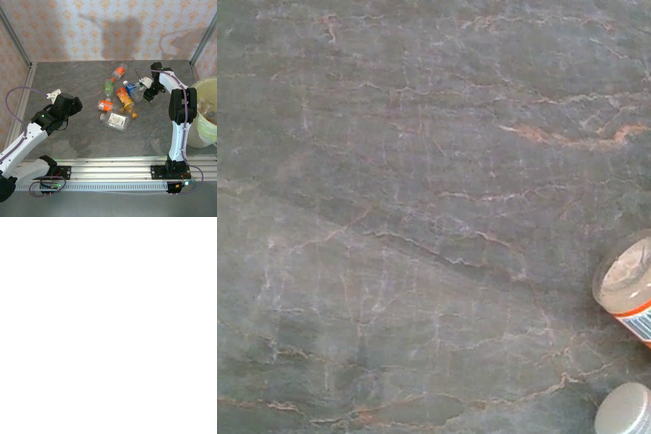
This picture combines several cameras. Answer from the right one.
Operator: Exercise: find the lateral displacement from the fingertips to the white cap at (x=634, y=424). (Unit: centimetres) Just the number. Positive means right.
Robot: 10.1
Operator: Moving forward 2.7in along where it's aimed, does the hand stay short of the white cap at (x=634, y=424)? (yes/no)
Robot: Yes.
